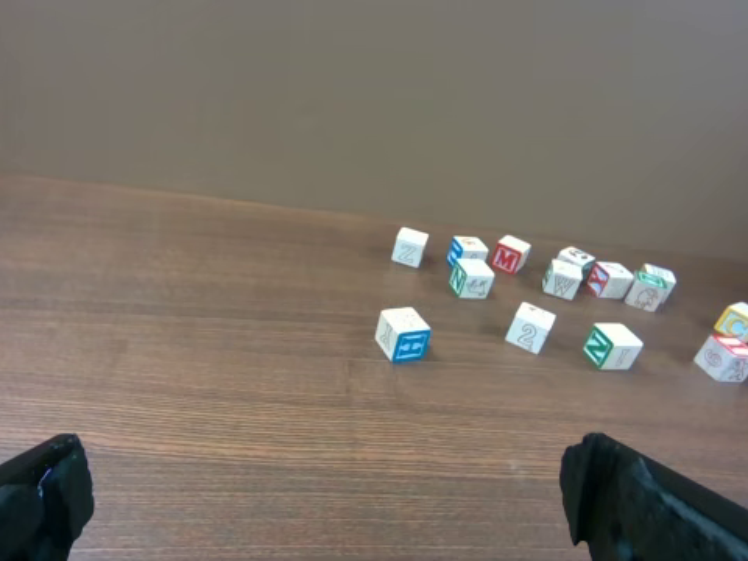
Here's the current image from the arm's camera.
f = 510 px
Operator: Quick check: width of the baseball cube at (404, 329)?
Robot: About 4.3 centimeters
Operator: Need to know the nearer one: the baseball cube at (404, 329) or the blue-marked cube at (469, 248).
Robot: The baseball cube
